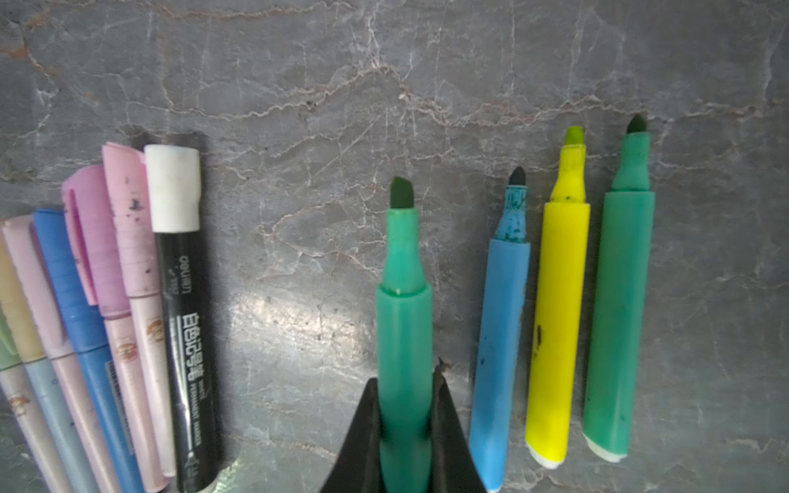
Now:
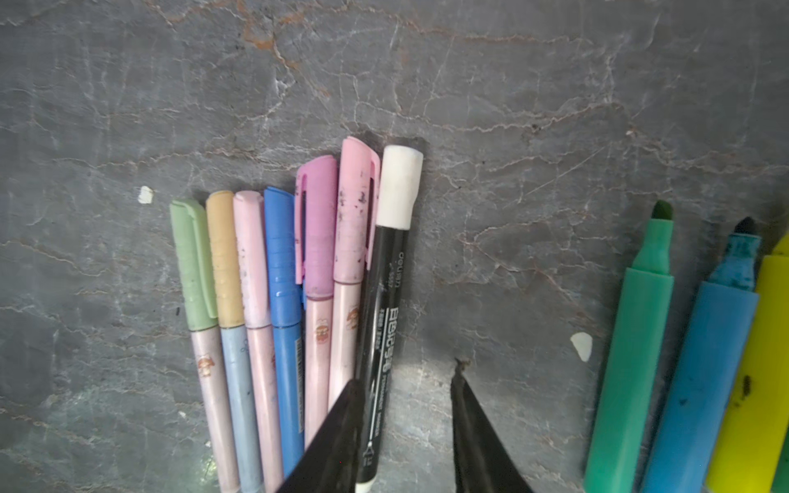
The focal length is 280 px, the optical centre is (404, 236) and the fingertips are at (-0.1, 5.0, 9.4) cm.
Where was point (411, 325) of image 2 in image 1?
[229, 327]
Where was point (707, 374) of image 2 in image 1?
[494, 331]
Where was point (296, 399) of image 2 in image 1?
[119, 422]
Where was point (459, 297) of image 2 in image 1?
[270, 291]
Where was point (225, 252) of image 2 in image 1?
[4, 285]
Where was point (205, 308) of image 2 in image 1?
[3, 345]
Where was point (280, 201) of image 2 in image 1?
[51, 222]
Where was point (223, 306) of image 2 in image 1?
[19, 340]
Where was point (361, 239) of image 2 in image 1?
[147, 248]
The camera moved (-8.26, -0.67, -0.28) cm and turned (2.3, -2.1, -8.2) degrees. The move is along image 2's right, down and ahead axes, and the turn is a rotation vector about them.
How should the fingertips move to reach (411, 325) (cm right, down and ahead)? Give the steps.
In image 1: (229, 327)
Lens distortion: small
Without the rotation = (229, 327) rotated by (-2.3, 2.1, 8.2) degrees = (229, 312)
Shift in x = 229 − 411 = -182 px
Pixels from centre = 229 − 404 = -175 px
Depth = (focal length × move right − pixels from centre × move ahead) ÷ shift = (280 × (-8.26) − (-175) × (-0.28)) ÷ (-182) = (-2312.8 − 49) ÷ (-182) = -2361.8 ÷ (-182) = 13.0 cm
Right of the camera ≈ 0.4 cm
Down from the camera ≈ 3.8 cm
From the fingertips = (right, down, depth) − fingertips = (0.4, 3.8, 13.0) − (-0.1, 5.0, 9.4) = (0.5, -1.2, 3.6) cm
Is that point where the fingertips would close? no
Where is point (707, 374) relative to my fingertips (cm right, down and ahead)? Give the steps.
In image 1: (494, 331)
Lens distortion: small
Without the rotation = (494, 331) rotated by (-2.3, 2.1, 8.2) degrees = (491, 358)
Shift in x = 491 − 707 = -216 px
Pixels from centre = 491 − 404 = 87 px
Depth = (focal length × move right − pixels from centre × move ahead) ÷ shift = (280 × (-8.26) − 87 × (-0.28)) ÷ (-216) = (-2312.8 − (-24.36)) ÷ (-216) = -2288.44 ÷ (-216) = 10.6 cm
Right of the camera ≈ 11.5 cm
Down from the camera ≈ 4.9 cm
From the fingertips = (right, down, depth) − fingertips = (11.5, 4.9, 10.6) − (-0.1, 5.0, 9.4) = (11.6, -0.1, 1.2) cm
Is that point where the fingertips would close? no
